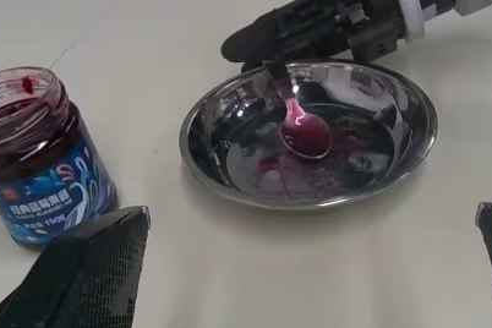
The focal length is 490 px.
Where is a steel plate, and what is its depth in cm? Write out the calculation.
Pixel: (398, 146)
Opposite edges: (179, 141), (435, 130)
Size in pixels = √((435 − 179)² + (141 − 130)²) = 256 px
Physical size ≈ 13.2 cm
Depth = focal length × physical size / size in pixels = 490 × 13.2 / 256 = 25.3 cm
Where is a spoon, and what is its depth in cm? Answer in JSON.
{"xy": [299, 116], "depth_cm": 27.4}
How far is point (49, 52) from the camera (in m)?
0.435
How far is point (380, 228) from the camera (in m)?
0.228
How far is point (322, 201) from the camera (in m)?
0.212
